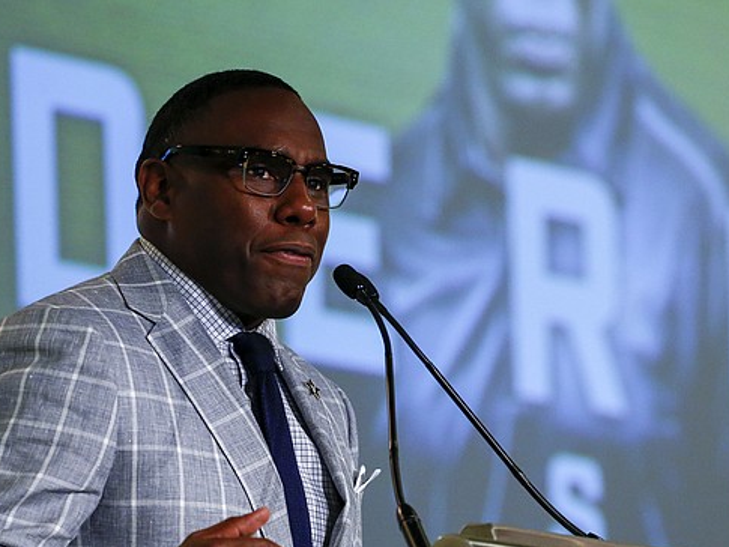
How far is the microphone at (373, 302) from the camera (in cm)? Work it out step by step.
Edges: (337, 266), (588, 538)
Actual size across the line of sight ~ 31.5 cm
Size in the image = sqrt((588 - 337)**2 + (538 - 266)**2) = 370 px
Focal length ~ 6120 px
Depth = focal length * actual size / size in the image = 6120 * 31.5 / 370 = 521.0 cm
